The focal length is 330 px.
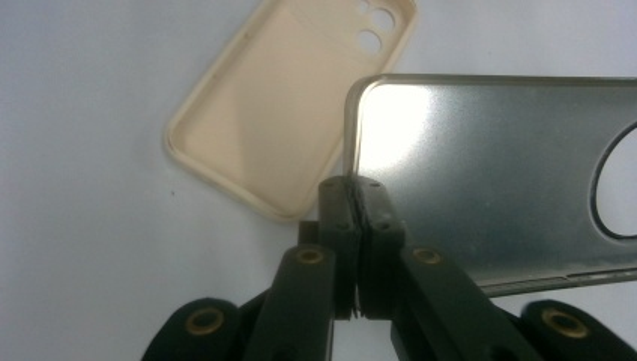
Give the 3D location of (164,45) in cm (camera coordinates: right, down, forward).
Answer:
(-8.3, -7.3, 17.6)

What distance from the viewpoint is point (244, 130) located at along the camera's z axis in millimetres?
176

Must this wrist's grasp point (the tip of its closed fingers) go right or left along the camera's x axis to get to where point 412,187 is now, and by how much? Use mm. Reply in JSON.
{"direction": "right", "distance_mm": 21}

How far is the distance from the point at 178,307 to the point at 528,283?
15.2 centimetres

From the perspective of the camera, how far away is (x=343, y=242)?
76 mm

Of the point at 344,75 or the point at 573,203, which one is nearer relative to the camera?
the point at 573,203

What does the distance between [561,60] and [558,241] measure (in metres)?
0.191

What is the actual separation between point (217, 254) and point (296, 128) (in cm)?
7.9

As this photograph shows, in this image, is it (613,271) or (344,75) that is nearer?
(613,271)

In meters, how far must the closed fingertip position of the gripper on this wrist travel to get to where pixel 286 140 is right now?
0.079

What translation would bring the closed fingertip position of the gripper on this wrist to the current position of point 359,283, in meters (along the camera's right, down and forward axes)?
(0.001, 0.018, -0.033)

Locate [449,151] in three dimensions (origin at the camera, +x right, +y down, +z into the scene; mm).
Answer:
(40, -9, 98)

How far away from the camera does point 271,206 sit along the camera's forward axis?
0.171 metres

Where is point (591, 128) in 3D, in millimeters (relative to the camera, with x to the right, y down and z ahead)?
(88, -17, 105)

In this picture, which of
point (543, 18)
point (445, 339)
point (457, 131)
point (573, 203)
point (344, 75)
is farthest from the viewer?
point (543, 18)

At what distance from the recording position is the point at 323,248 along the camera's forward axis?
7.3cm

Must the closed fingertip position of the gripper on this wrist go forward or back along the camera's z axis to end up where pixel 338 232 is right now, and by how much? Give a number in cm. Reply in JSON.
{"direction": "back", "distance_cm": 3.7}

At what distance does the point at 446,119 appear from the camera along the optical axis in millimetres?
94

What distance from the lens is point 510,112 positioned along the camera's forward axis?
96mm

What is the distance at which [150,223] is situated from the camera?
6.20 inches

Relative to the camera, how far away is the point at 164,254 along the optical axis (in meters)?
0.156

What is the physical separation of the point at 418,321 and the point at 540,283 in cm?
10.1

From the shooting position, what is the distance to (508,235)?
0.384ft

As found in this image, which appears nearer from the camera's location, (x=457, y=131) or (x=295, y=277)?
(x=295, y=277)

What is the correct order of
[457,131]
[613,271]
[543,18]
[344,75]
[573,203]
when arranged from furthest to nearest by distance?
[543,18] > [344,75] > [613,271] > [573,203] > [457,131]

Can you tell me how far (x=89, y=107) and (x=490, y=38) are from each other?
256mm

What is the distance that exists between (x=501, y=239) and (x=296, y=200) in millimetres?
97
